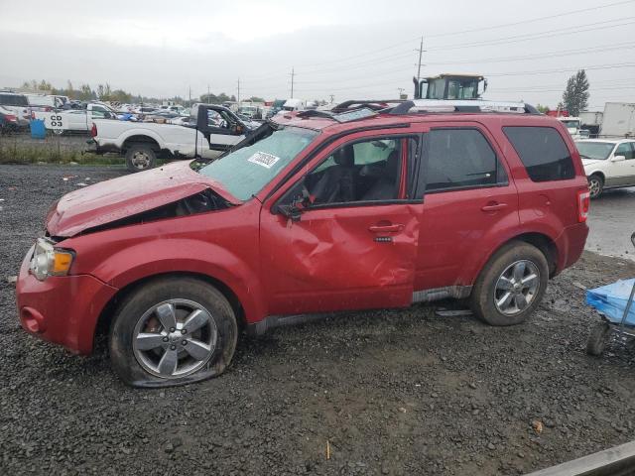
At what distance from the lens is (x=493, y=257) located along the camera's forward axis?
4.11 m

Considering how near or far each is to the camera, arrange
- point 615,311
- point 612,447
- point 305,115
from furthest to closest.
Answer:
1. point 305,115
2. point 615,311
3. point 612,447

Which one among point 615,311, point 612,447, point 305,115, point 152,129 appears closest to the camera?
point 612,447

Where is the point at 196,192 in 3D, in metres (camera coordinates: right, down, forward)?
(-0.84, -0.31, 3.23)

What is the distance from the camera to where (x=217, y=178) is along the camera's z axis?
3.78 meters

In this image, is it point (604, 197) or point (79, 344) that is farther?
point (604, 197)

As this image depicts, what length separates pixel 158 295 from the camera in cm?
301

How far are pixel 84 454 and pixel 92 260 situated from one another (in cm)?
110

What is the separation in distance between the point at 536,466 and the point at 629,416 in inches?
39.3

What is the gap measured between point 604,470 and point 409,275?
1.72 meters

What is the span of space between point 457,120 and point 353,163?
1.02m

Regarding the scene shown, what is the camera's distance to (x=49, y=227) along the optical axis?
3.19 meters

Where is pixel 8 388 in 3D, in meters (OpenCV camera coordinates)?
(-2.01, 0.98, 3.02)

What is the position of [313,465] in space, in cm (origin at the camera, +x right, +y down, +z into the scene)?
(-2, 125, 256)

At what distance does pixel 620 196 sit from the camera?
13078mm

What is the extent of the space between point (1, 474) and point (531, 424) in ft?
9.96

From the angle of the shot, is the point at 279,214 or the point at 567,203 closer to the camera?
the point at 279,214

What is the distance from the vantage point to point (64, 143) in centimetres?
1881

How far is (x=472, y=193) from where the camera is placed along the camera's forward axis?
12.6 ft

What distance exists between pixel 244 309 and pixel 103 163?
491 inches

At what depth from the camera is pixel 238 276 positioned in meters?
3.16

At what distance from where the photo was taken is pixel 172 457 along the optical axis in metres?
2.56

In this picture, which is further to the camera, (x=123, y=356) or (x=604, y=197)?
(x=604, y=197)
